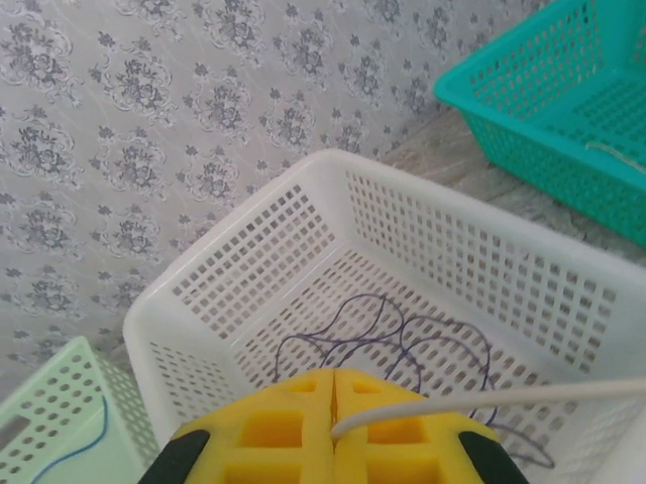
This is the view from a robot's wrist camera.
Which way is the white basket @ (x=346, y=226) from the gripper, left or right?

right

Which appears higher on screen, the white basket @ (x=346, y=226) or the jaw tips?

the white basket @ (x=346, y=226)

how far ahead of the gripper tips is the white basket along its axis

33.3 cm

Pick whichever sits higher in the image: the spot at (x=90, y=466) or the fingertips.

the fingertips

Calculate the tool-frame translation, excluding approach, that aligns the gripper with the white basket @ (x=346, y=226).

right: 1.5 cm; down: 10.0 cm

